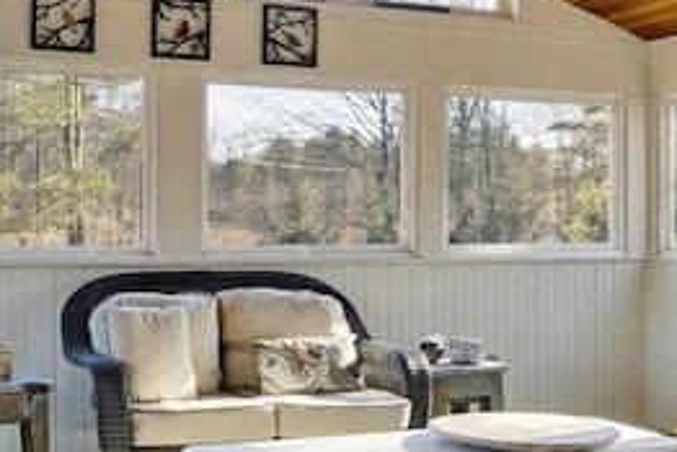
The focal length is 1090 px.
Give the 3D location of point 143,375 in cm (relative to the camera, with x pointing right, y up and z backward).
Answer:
(-80, -62, -443)

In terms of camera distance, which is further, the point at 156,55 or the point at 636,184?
the point at 636,184

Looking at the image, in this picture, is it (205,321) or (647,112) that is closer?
(205,321)

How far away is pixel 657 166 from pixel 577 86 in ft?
2.33

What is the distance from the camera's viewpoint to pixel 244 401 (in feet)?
14.6

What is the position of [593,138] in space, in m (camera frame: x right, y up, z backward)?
(1.51, 0.52, -6.70)

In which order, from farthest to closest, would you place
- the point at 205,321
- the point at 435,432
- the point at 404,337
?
the point at 404,337
the point at 205,321
the point at 435,432

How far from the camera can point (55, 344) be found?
5114 millimetres

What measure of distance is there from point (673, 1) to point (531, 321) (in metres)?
1.90

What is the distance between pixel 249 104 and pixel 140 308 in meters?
1.44

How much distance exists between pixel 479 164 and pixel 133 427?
2865 millimetres

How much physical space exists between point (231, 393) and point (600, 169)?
9.89ft

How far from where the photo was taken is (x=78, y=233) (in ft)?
17.2

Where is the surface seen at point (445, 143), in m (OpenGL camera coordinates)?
(0.58, 0.46, -6.13)

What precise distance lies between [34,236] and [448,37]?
2.51 meters

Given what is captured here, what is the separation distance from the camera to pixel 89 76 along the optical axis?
525 centimetres

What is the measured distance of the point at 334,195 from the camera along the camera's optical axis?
19.3 feet

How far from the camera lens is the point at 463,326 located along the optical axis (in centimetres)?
612

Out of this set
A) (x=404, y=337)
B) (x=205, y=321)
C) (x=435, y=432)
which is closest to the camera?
(x=435, y=432)

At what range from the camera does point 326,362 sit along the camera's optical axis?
4754 mm

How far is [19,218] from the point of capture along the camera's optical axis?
16.8 feet

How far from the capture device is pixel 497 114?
20.9 ft

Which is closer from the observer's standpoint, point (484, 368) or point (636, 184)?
point (484, 368)
